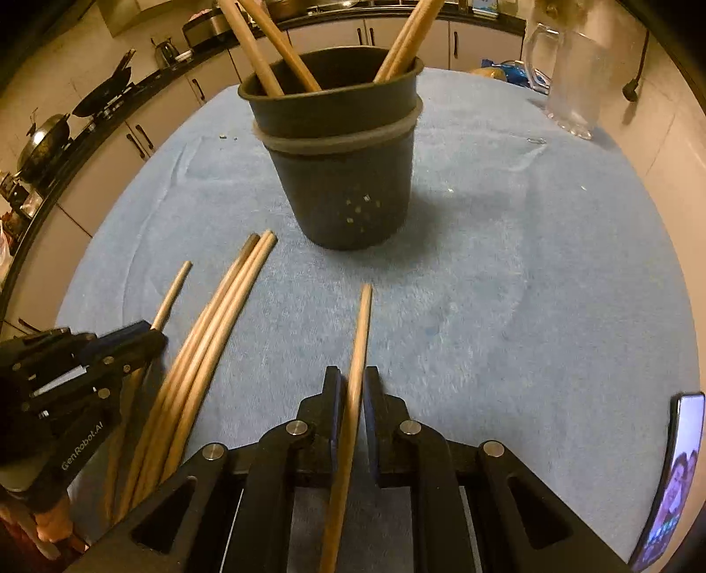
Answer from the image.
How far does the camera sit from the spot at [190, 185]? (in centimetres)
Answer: The camera is 22.0 centimetres from the spot at [190, 185].
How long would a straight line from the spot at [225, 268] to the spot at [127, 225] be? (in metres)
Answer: Roughly 0.186 metres.
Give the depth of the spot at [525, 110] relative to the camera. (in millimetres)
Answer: The camera is 216 millimetres from the spot at [525, 110].
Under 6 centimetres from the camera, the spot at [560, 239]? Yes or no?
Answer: no
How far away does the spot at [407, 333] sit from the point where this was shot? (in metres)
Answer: I'd estimate 0.131 metres.
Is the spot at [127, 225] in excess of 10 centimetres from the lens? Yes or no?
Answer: yes
